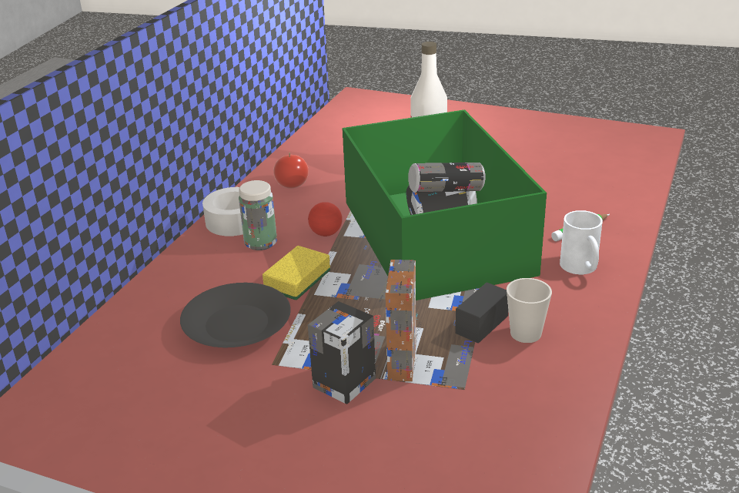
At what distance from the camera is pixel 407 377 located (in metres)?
1.38

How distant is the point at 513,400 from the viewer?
134.6cm

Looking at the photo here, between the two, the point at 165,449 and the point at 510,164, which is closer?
the point at 165,449

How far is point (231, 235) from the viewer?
1.78 metres

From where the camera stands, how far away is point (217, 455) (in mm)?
1268

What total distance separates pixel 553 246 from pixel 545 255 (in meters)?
0.04

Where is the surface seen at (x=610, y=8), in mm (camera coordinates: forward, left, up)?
(4771, -1274, 1257)

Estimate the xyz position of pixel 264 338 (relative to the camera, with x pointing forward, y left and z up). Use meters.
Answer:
(1.455, 0.170, -0.148)

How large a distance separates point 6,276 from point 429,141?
0.86 meters

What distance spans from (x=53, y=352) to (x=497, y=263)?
30.11 inches

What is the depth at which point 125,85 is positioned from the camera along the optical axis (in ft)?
5.36

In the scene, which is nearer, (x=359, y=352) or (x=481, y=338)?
(x=359, y=352)

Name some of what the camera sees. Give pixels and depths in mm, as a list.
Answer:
- block (481,313): 1445 mm
- box (342,351): 1298 mm

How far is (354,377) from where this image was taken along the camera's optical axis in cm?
134.2

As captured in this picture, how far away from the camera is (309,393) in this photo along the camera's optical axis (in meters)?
1.37

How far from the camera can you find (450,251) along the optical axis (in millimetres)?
1540

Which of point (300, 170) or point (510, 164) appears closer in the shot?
point (510, 164)

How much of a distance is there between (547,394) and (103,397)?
26.61 inches
